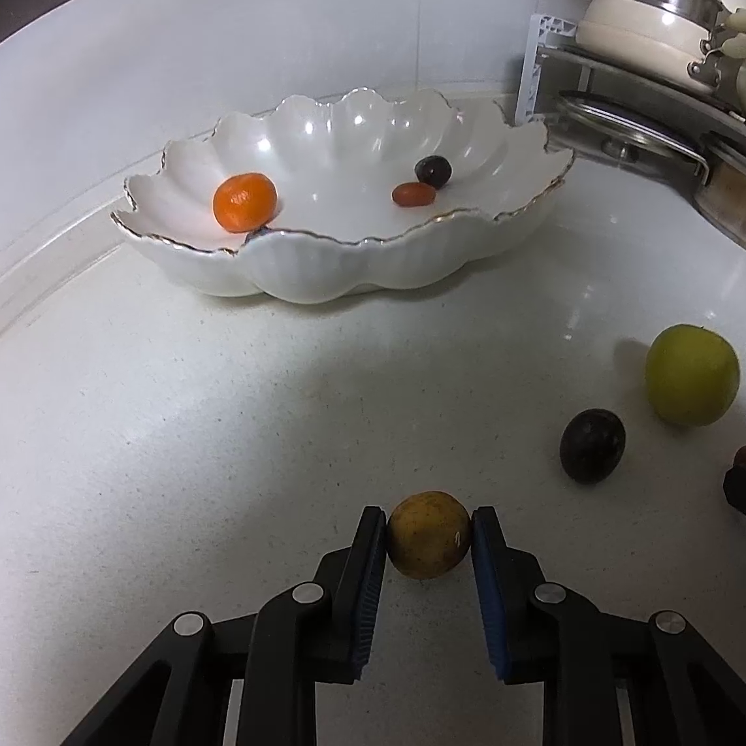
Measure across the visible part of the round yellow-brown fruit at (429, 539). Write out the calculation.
Physical span ~ 2.7 cm
Endpoints: (429, 491), (429, 578)
Span in the image = 578 - 491 = 87 px
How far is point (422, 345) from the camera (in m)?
0.191
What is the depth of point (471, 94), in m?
0.369
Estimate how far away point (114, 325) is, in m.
0.197
